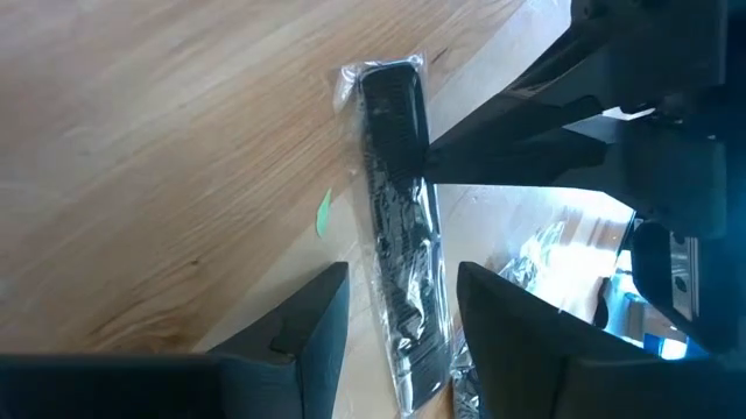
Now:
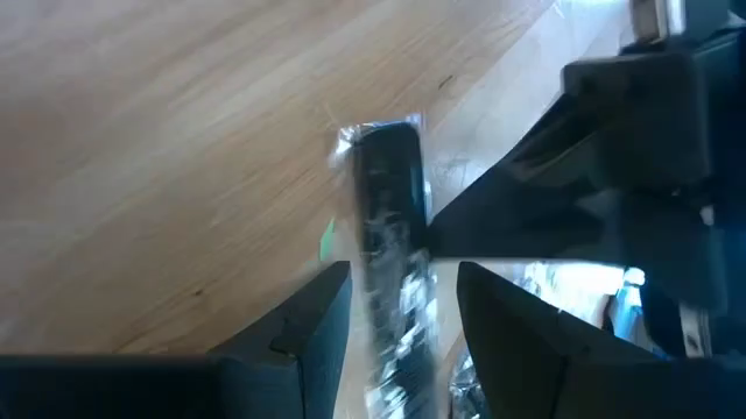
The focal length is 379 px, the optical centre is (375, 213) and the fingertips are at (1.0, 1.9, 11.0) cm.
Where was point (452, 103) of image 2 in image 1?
[448, 76]
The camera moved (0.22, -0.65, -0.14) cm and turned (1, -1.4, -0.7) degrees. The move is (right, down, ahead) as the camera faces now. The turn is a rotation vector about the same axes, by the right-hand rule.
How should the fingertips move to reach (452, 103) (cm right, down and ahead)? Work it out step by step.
Same point in image 1: (448, 76)
Lens distortion: small
Corrected for the turn = (448, 76) rotated by (-1, 1.4, 0.7) degrees = (459, 84)
Parallax in y = 84 - 103 = -19 px
Pixels from centre = 84 - 213 = -129 px
Depth = (focal length * move down - pixels from centre * move ahead) / parallax = (379 * (-0.65) - (-129) * (-0.14)) / (-19) = (-246.35 - 18.06) / (-19) = -264.41 / (-19) = 13.9 cm
Right of the camera = (x - centre x) * depth / focal length = (452 - 375) * 13.9 / 379 = 2.8 cm
Down from the camera = (y - centre y) * depth / focal length = (103 - 213) * 13.9 / 379 = -4.0 cm
From the fingertips = (right, down, depth) - fingertips = (2.8, -4.0, 13.9) - (1.0, 1.9, 11.0) = (1.8, -5.9, 2.9) cm
Between the fingers? no
